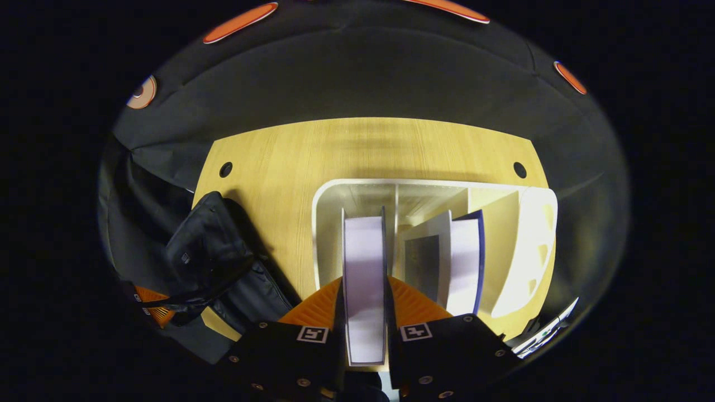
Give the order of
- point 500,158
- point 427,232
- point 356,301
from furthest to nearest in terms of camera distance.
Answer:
point 500,158 > point 427,232 > point 356,301

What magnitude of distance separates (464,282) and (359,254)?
83 mm

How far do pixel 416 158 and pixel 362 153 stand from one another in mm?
124

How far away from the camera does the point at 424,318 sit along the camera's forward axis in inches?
3.01

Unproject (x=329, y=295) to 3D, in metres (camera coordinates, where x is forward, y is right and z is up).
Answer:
(0.113, -0.021, -0.074)

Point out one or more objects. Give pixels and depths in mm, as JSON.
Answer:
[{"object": "bag", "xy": [213, 262], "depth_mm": 263}, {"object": "bookshelf", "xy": [323, 223], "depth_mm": 205}]

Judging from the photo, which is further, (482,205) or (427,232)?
(482,205)

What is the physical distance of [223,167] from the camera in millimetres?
428

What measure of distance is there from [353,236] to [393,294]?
0.194 feet

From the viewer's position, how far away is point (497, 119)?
302 millimetres

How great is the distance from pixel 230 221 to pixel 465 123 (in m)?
0.631

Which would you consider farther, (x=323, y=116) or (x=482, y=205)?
(x=323, y=116)

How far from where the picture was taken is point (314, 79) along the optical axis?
24.3 centimetres

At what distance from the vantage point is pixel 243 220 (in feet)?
1.165

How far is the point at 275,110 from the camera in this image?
13.58 inches

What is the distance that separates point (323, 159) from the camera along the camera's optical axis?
39.9 cm

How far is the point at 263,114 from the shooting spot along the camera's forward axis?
348 mm

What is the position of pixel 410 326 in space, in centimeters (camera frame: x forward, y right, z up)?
(6.6, 2.6, -6.7)
